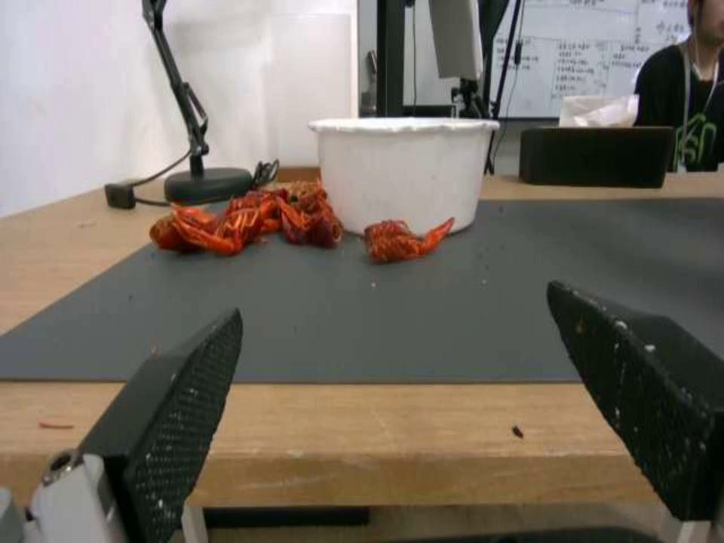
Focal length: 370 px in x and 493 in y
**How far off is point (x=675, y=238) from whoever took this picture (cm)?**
40.0 cm.

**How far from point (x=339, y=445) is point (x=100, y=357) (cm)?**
15.8 cm.

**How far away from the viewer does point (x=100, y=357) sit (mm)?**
219 mm.

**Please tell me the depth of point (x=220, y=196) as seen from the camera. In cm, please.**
58.6 cm.

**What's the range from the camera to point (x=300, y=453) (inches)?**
6.2 in.

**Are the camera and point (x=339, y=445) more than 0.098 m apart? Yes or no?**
Yes.

